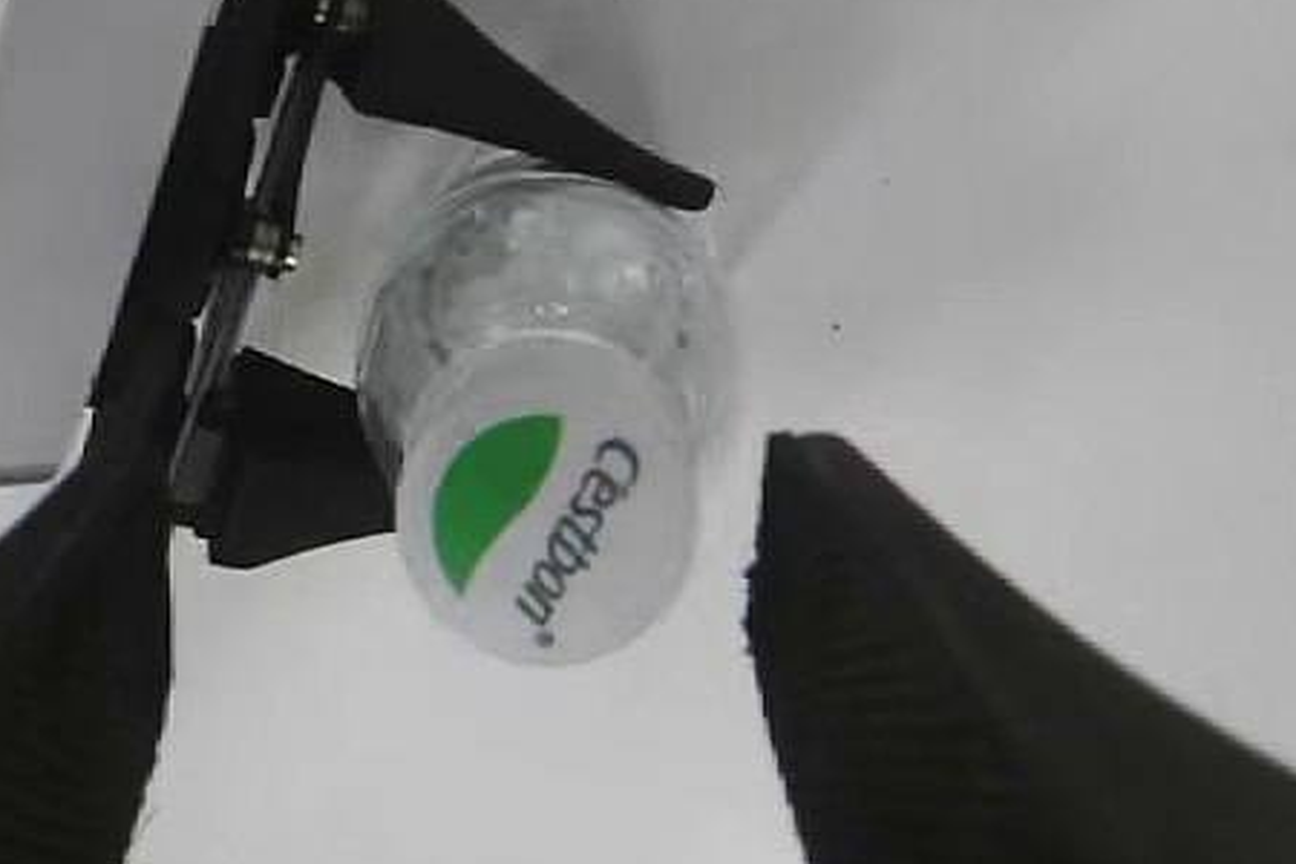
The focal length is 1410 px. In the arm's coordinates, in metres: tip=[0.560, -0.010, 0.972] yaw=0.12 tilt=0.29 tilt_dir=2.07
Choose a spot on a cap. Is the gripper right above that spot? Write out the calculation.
Cap: pixel (551, 508)
Where the gripper would land: (485, 479)
Gap right in the picture: about 0.006 m
Gap up in the picture: about -0.003 m
Picture right, in the arm's axes = (cos(yaw), sin(yaw)) = (cos(0.12), sin(0.12)) = (0.993, 0.120)
Picture up, in the arm's axes = (-sin(yaw), cos(yaw)) = (-0.120, 0.993)
Move = gap right * picture right + gap up * picture up = 0.006 * (0.993, 0.120) + (-0.003) * (-0.120, 0.993) = (0.006, -0.002) m
New position = tip + move = (0.560, -0.010) + (0.006, -0.002) = (0.566, -0.012) m
Length of the move = sqrt(0.006^2 + (-0.002)^2) = 0.006 m
Lined up (within 0.02 m)? 0.006 < 0.02, so yes
